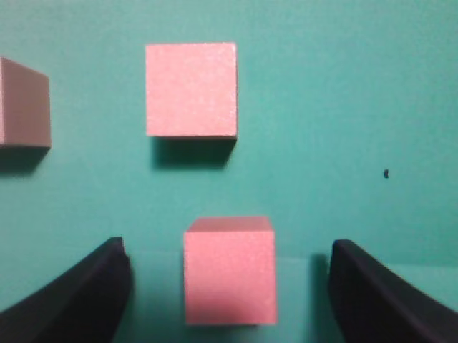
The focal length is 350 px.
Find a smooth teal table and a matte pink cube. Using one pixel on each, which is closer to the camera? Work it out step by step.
Smooth teal table: at (343, 107), depth ≈ 14.3 cm
Matte pink cube: at (229, 269), depth ≈ 11.6 cm
Comparison: 11.6 < 14.3
Closer: matte pink cube
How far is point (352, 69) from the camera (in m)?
0.14
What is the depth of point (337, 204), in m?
0.14
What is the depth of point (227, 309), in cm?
11.5
